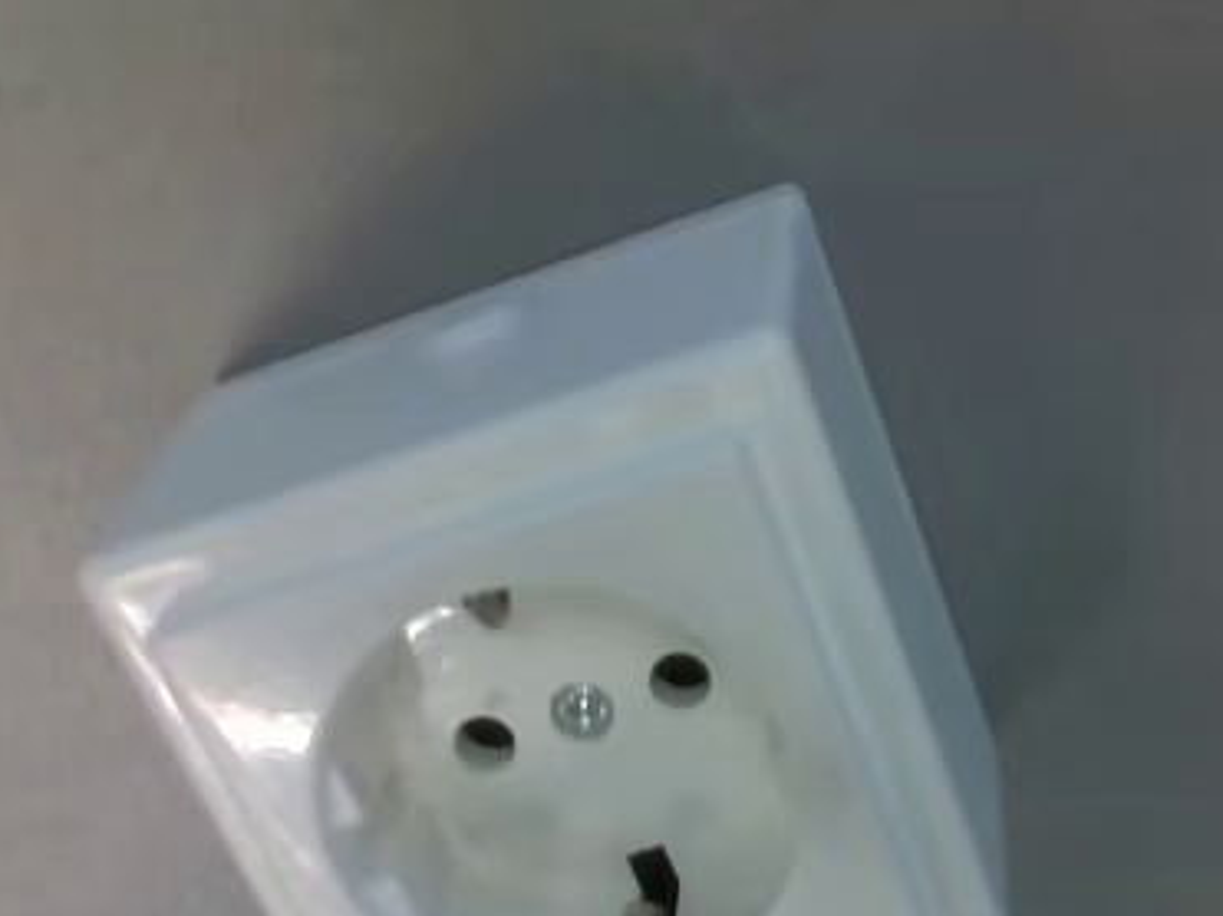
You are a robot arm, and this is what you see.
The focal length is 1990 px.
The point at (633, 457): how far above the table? 5.3 centimetres.
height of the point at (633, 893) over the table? 3.9 centimetres.
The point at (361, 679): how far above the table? 5.0 centimetres.
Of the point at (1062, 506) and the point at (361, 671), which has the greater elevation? The point at (361, 671).
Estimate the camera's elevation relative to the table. 19.0 centimetres.
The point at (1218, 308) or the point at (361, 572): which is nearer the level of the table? The point at (1218, 308).
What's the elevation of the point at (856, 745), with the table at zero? 5.3 centimetres.
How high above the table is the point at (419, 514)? 5.3 centimetres.
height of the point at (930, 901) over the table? 5.1 centimetres.
